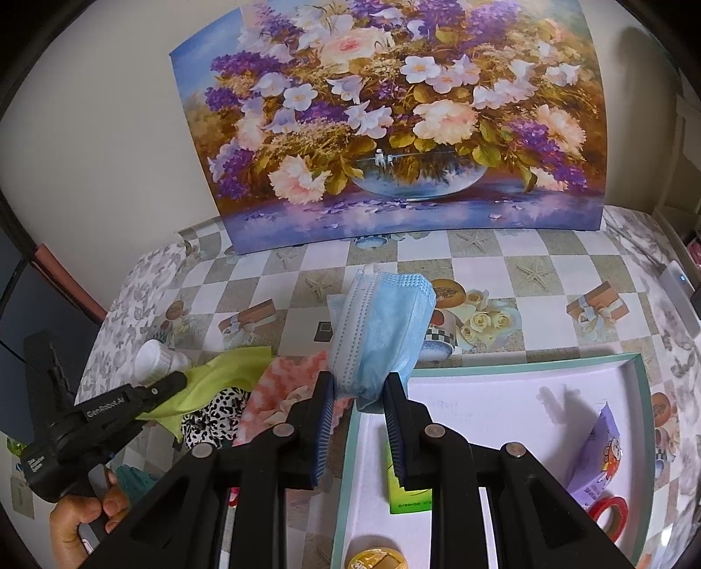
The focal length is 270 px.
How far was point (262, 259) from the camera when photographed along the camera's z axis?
1.320 ft

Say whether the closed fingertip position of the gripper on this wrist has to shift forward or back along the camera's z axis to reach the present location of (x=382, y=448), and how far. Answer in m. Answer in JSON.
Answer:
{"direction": "forward", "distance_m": 0.081}

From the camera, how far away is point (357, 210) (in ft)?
1.121

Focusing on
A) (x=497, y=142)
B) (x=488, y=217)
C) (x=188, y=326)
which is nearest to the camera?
(x=497, y=142)

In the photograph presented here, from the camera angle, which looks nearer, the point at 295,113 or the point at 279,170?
the point at 295,113

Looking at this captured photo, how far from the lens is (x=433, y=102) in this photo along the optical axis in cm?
23.1

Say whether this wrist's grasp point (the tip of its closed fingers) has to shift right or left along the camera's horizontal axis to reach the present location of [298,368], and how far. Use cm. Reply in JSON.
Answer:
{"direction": "left", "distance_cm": 5.4}

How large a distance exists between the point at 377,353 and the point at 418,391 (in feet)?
0.450

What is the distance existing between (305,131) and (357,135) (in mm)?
66

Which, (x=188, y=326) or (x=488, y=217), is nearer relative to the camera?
(x=488, y=217)

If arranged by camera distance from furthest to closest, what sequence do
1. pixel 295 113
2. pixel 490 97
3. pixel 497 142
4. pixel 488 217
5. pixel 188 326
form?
pixel 188 326 → pixel 488 217 → pixel 295 113 → pixel 497 142 → pixel 490 97

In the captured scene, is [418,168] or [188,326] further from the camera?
[188,326]

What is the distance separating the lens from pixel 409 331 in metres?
0.119

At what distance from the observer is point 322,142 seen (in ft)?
0.941

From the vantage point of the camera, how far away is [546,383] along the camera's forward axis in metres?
0.197

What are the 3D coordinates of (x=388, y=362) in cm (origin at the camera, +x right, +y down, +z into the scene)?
(1.4, 2.3, 11.3)

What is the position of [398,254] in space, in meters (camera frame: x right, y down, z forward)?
(0.055, -0.068, 0.332)

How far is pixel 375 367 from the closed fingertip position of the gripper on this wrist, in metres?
0.021

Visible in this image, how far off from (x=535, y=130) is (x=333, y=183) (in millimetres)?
272

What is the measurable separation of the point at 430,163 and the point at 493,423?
28.8cm

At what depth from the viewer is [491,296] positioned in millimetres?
265

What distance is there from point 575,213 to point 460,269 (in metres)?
0.207

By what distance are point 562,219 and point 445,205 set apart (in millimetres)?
176

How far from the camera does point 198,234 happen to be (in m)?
0.471

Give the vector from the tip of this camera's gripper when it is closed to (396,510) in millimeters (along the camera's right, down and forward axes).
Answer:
(30, 116, 30)

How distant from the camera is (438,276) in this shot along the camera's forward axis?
29.8 cm

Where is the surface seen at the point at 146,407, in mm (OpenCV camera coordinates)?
(-163, 77, 153)
